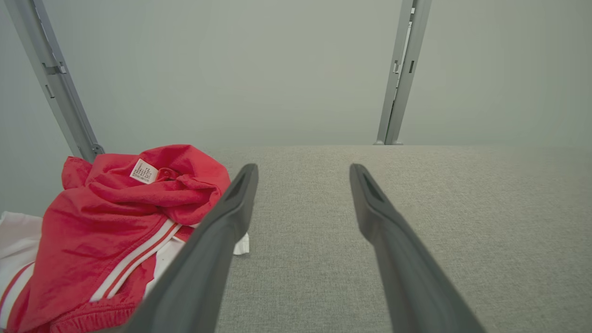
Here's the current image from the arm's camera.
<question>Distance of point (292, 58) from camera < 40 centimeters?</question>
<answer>no</answer>
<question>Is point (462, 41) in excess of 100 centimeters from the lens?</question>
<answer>no</answer>
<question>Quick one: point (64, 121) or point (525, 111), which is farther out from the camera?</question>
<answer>point (525, 111)</answer>
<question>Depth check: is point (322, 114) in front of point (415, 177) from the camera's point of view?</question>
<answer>no</answer>
